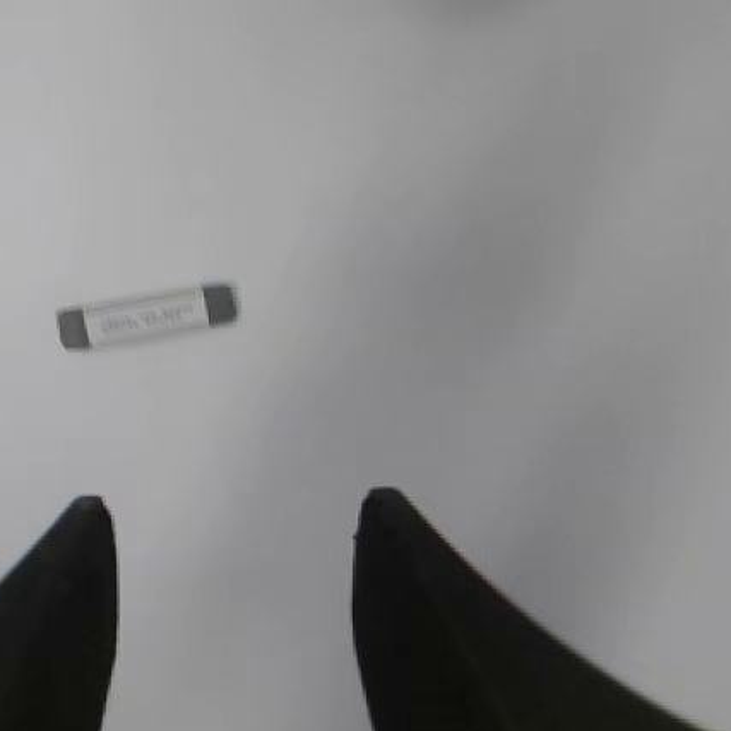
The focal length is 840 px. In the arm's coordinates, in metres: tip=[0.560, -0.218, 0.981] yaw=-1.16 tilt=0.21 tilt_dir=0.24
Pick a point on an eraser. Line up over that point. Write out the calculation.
Eraser: at (148, 319)
Where the gripper would land: (212, 331)
Gap right in the picture ~ -0.024 m
Gap up in the picture ~ 0.006 m
Picture right, in the arm's axes = (cos(yaw), sin(yaw)) = (cos(-1.16), sin(-1.16)) = (0.399, -0.917)
Picture up, in the arm's axes = (-sin(yaw), cos(yaw)) = (0.917, 0.399)
Move = gap right * picture right + gap up * picture up = -0.024 * (0.399, -0.917) + 0.006 * (0.917, 0.399) = (-0.004, 0.024) m
Goal = tip + move = (0.560, -0.218) + (-0.004, 0.024) = (0.556, -0.194) m
Distance to move = sqrt((-0.004)**2 + 0.024**2) = 0.024 m
Lined up before the move (within 0.02 m)? 0.024 >= 0.02, so no
